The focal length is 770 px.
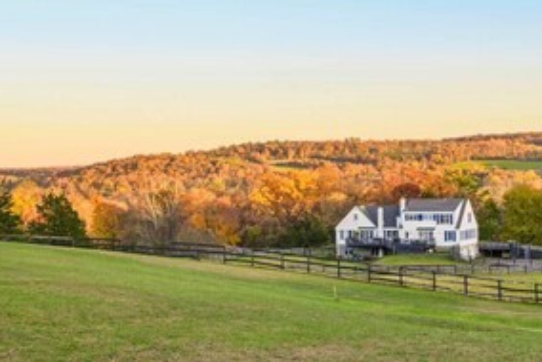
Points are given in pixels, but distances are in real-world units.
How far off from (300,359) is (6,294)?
10.9 metres

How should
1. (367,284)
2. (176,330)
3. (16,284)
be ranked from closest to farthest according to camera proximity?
(176,330)
(16,284)
(367,284)

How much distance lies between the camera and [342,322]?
24.4 m

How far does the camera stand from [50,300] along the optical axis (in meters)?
24.0

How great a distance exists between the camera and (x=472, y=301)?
38572 millimetres

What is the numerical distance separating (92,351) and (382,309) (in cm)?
1673

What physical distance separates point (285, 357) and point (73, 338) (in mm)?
5038

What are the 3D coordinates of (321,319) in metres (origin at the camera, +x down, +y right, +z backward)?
(4.45, 1.65, -24.91)

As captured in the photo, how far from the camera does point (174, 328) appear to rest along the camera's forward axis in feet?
68.4

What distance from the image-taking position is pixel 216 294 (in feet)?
99.0

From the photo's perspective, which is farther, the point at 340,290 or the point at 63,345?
the point at 340,290

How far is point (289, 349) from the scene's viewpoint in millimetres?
18998

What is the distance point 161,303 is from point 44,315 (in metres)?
4.80

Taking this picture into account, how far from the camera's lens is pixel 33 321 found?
2032 centimetres

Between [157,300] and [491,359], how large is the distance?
1181cm

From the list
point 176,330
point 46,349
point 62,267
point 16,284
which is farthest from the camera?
point 62,267

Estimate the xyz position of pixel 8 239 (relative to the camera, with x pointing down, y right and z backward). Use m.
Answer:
(4.82, -21.63, -65.94)

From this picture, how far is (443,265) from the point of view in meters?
76.0

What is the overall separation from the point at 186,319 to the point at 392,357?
659 cm

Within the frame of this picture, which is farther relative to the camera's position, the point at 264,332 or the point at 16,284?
the point at 16,284

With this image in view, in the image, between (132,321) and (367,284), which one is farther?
(367,284)

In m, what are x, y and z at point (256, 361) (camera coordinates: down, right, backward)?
(4.03, -0.30, -17.48)

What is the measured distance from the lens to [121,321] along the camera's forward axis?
70.2 feet
